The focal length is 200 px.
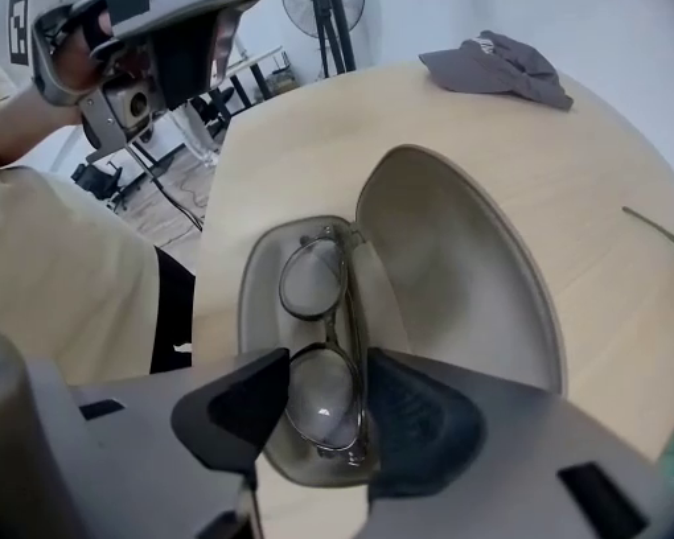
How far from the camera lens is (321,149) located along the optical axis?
0.786 feet

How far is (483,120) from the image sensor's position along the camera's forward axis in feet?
0.67

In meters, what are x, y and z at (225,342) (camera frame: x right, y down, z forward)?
(-0.102, 0.070, 0.167)

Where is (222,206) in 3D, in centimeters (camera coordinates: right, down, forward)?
(-15.6, -8.3, 24.0)

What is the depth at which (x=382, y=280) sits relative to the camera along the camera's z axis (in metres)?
0.15

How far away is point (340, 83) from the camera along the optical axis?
0.32 metres

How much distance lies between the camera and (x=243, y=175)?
0.841ft

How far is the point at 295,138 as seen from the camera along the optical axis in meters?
0.27

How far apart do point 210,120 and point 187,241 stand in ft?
4.89

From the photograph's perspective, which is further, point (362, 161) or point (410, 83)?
point (410, 83)

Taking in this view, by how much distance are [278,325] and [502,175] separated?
27.4cm

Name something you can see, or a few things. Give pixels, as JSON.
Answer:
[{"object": "grey-green glasses case", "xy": [467, 267]}]

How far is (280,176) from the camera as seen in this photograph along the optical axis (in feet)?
0.77

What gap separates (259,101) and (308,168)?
2.74 meters

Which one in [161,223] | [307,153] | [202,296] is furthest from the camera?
[161,223]

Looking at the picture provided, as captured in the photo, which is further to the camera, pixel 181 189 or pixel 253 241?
pixel 181 189

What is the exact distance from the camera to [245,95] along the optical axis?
5.760 feet

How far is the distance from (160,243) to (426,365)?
2.19 meters
